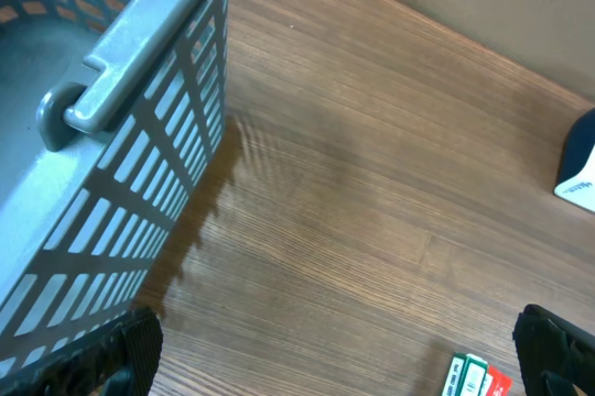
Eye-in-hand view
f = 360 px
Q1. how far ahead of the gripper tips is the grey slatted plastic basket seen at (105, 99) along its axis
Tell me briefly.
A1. Close to 4.7 cm.

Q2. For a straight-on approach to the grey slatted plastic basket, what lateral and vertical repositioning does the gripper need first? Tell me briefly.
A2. The offset is 7.5 cm left and 5.1 cm up.

